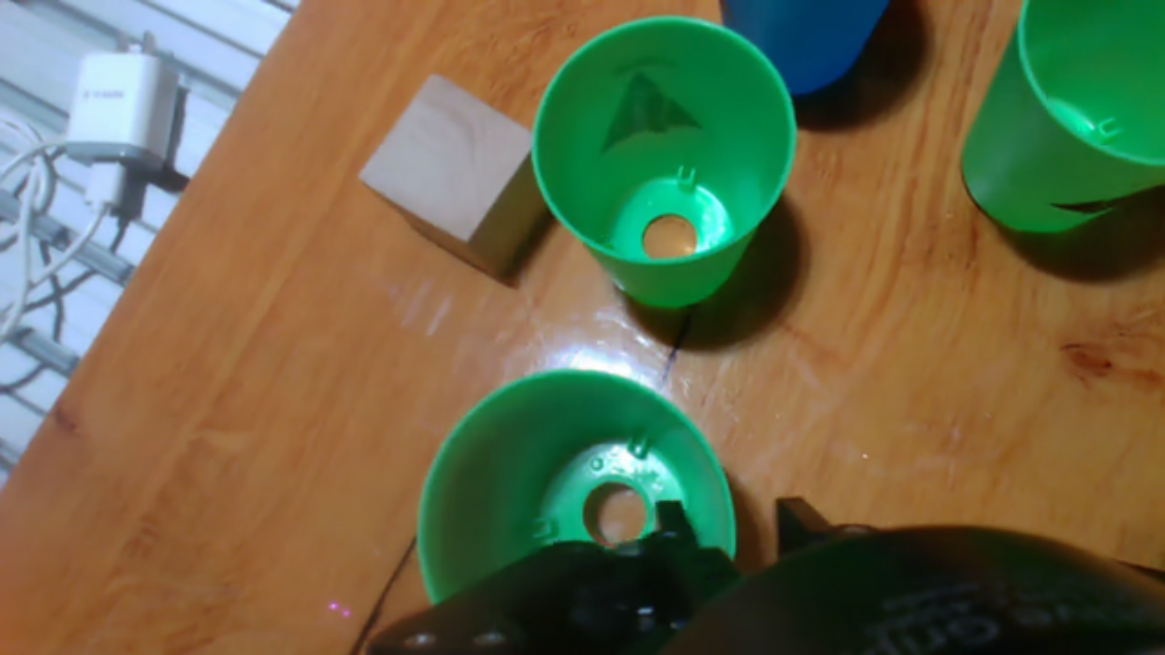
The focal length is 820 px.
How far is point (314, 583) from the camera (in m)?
0.319
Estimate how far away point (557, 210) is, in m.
0.232
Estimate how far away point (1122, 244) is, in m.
0.305
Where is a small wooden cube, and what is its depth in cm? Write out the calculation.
Location: (450, 171)
Endpoints: (392, 130), (539, 222)
Apparent span = √((539 − 392)² + (222 − 130)²) = 173 px
True span ≈ 6.5 cm
Depth = focal length × true span / apparent span = 820 × 6.5 / 173 = 30.8 cm
